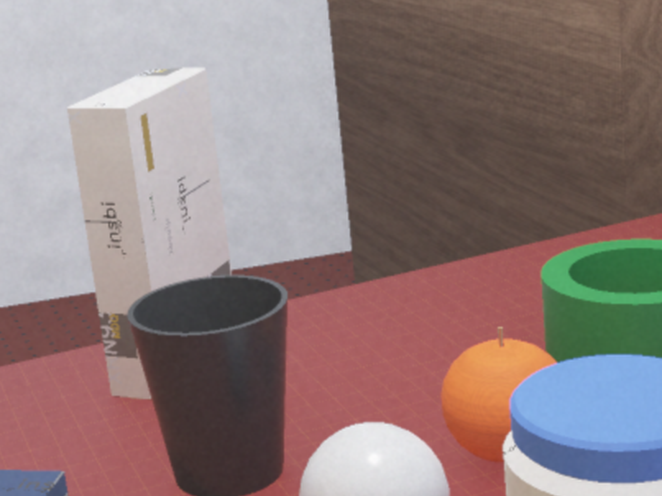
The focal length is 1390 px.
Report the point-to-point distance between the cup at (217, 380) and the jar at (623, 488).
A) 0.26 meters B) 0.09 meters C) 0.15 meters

A)

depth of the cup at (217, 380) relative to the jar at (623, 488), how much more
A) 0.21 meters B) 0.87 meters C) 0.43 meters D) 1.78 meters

A)

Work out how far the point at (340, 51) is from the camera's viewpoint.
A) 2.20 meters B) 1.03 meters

A)

